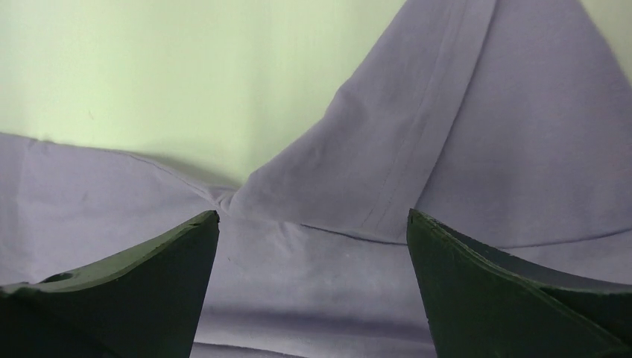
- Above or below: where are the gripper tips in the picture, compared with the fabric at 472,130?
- In the picture, the gripper tips are below the fabric at 472,130.
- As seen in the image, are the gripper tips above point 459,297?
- Yes.
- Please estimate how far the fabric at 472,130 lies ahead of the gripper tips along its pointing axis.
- Something like 37 mm.
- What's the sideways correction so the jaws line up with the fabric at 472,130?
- 79 mm to the right, roughly.
